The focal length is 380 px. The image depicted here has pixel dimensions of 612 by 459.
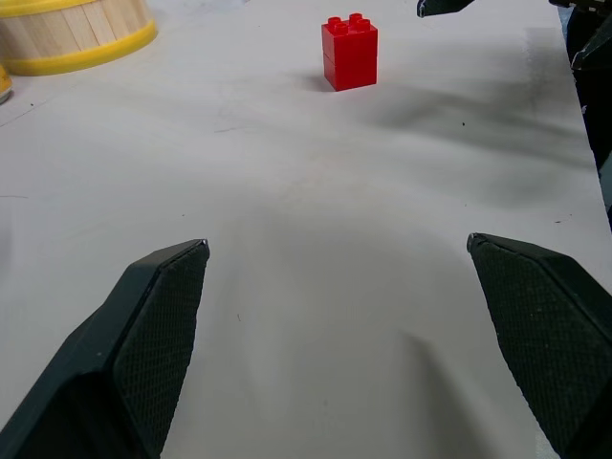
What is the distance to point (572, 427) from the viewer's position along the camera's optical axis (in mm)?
64

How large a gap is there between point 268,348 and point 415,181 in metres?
0.110

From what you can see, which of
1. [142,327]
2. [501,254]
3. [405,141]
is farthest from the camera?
[405,141]

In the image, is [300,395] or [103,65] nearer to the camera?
[300,395]

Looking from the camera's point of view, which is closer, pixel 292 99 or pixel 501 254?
pixel 501 254

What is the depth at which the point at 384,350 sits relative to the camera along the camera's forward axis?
0.406 feet

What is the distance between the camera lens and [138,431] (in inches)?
2.41

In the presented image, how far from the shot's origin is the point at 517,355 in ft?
0.259

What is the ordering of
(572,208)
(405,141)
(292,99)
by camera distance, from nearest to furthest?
(572,208) → (405,141) → (292,99)

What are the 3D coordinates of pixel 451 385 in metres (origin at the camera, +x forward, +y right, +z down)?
(0.114, 0.044, 0.047)

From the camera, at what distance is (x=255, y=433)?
0.349 ft

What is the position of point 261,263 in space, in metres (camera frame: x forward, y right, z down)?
(0.156, -0.018, 0.014)

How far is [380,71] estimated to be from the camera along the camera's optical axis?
0.937 feet

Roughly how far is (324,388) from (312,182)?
0.107 meters

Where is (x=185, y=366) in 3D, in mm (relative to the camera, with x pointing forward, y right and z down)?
(82, -26, 30)

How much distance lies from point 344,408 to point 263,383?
0.086 ft

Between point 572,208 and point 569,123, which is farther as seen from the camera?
point 569,123

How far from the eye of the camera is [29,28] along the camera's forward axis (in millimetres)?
328

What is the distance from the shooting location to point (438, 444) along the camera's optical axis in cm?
10.2

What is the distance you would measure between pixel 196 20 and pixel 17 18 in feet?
0.613

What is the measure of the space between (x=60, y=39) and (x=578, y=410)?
435 mm

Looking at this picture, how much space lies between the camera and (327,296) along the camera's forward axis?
14.0cm

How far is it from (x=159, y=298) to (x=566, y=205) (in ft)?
0.567
